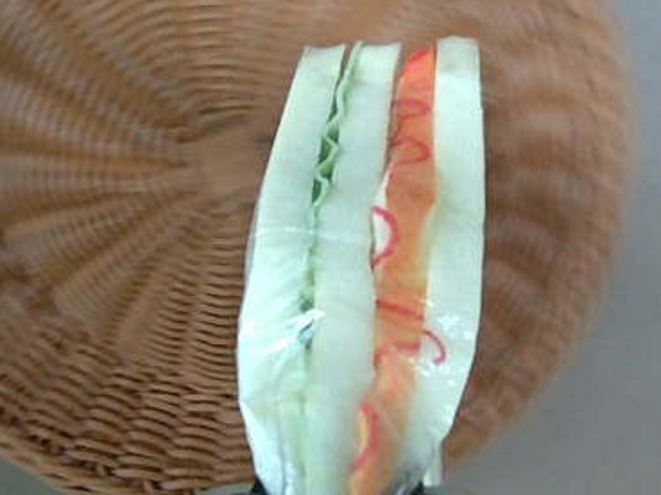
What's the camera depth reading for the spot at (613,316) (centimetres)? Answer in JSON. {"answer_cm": 30.3}
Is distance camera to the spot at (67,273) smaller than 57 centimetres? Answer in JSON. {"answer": true}
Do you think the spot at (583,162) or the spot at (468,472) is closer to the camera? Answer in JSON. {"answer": "spot at (583,162)"}
